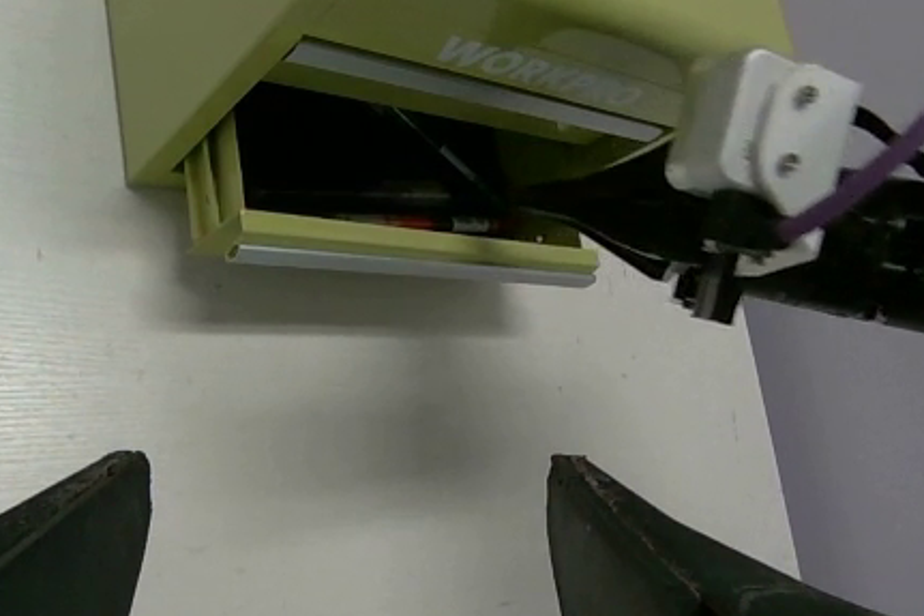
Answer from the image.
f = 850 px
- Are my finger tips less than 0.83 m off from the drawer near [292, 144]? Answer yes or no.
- yes
